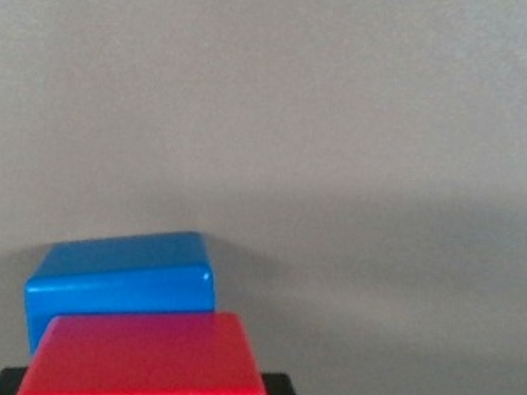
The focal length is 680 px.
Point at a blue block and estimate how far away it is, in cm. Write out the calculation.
Position in the image: (140, 274)
Opposite edges: (25, 302), (208, 261)
Apparent span = √((208 - 25)² + (302 - 261)²) = 188 px
Real span ≈ 4.9 cm
Depth = focal length · real span / apparent span = 680 · 4.9 / 188 = 17.7 cm
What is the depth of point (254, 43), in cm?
22.0
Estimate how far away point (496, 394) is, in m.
0.235
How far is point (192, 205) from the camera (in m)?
0.223
